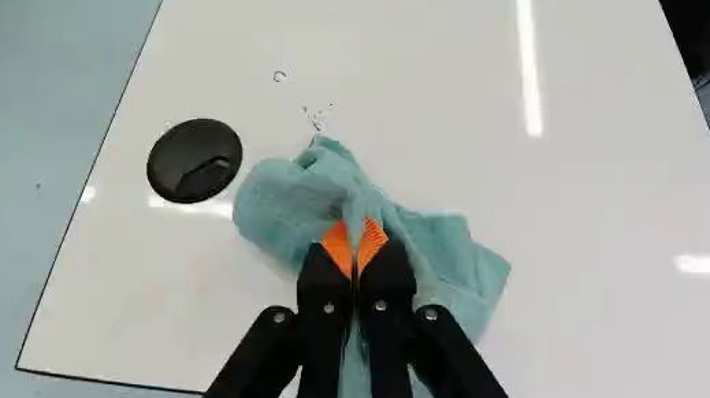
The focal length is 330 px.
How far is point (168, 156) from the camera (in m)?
0.311
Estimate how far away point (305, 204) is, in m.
0.182
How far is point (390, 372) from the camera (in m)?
0.102
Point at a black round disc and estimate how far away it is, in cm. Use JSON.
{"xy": [194, 159], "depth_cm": 31.0}
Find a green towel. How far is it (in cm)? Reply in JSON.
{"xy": [289, 200], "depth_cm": 18.4}
